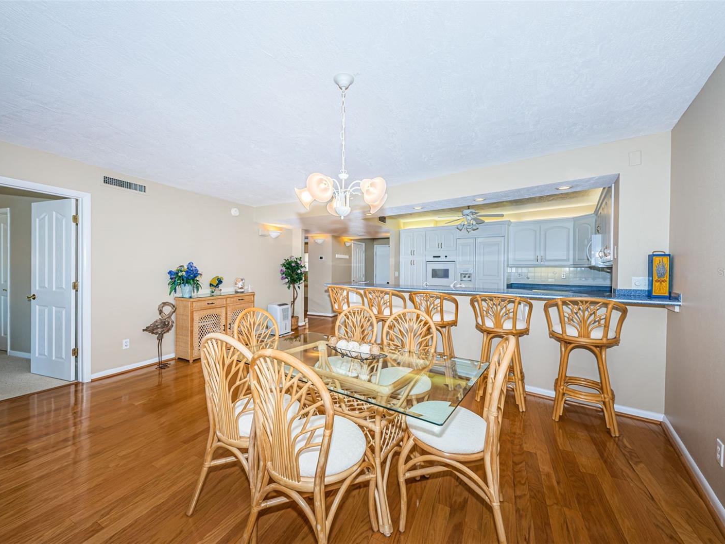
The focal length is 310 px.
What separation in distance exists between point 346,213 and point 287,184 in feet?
7.13

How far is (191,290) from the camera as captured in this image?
413 cm

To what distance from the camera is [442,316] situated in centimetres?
303

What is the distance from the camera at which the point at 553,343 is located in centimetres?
310

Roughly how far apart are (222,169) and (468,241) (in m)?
4.68

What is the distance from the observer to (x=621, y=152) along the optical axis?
2.73 m

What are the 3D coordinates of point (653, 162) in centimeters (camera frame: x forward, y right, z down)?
(262, 239, -90)

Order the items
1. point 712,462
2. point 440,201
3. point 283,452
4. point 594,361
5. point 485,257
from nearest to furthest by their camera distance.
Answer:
point 283,452 → point 712,462 → point 594,361 → point 440,201 → point 485,257

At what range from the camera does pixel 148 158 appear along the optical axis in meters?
3.05

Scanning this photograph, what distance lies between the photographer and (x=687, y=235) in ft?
7.21

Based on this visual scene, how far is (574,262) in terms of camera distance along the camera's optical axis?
17.4 feet

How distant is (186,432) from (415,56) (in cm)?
296

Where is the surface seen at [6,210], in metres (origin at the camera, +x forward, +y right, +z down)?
(4.15, -5.02, -0.86)

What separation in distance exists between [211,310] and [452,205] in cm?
351

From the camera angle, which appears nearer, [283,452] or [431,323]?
[283,452]

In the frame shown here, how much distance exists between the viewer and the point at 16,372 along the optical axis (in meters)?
3.48

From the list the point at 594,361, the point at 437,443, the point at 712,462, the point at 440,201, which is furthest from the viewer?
the point at 440,201

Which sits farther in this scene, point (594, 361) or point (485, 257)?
point (485, 257)

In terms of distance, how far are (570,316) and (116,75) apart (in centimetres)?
359

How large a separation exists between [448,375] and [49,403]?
3603 mm

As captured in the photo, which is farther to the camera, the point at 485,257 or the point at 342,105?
the point at 485,257

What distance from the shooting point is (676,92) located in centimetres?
199

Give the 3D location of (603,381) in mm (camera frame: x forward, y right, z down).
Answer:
(2505, 1899, 864)
